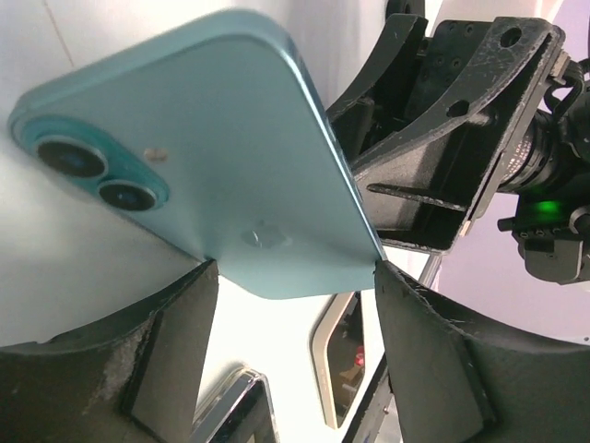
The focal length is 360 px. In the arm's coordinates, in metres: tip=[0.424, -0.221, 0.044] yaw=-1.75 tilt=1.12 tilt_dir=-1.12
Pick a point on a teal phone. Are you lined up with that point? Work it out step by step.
Teal phone: pixel (197, 131)
Where the gripper would land, going straight down: (293, 267)
Error right in the picture ≈ -0.057 m
Error up in the picture ≈ 0.059 m
Picture right, in the arm's axes = (cos(yaw), sin(yaw)) = (cos(-1.75), sin(-1.75)) = (-0.178, -0.984)
Picture up, in the arm's axes = (-sin(yaw), cos(yaw)) = (0.984, -0.178)
Move = error right * picture right + error up * picture up = -0.057 * (-0.178, -0.984) + 0.059 * (0.984, -0.178) = (0.068, 0.046) m
New position = tip + move = (0.424, -0.221) + (0.068, 0.046) = (0.492, -0.175) m
Distance to move = sqrt(0.068^2 + 0.046^2) = 0.082 m
Lined up (within 0.02 m)? 0.082 >= 0.02, so no
